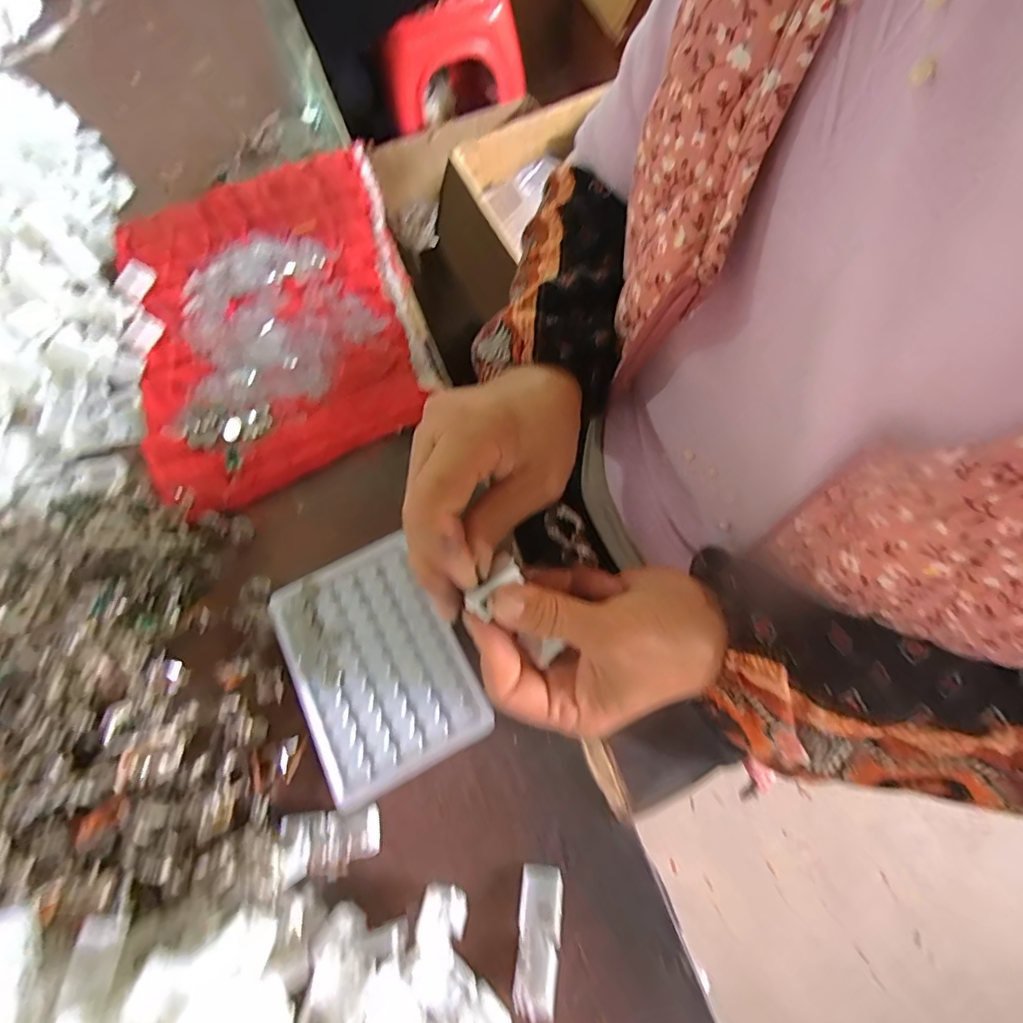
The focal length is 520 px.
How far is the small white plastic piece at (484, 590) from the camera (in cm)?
22.8
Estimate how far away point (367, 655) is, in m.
0.30
